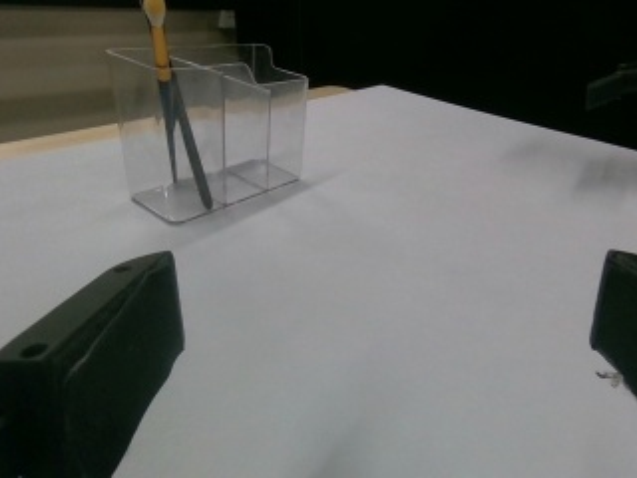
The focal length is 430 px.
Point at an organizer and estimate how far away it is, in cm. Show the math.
Pixel: (241, 94)
Endpoints: (121, 136), (304, 130)
Apparent size = sqrt((304 - 121)^2 + (136 - 130)^2) = 183 px
Actual size ≈ 13.2 cm
Depth = focal length * actual size / apparent size = 430 * 13.2 / 183 = 31.0 cm
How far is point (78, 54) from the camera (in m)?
1.364
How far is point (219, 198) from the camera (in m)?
0.308
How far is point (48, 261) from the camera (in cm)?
24.3
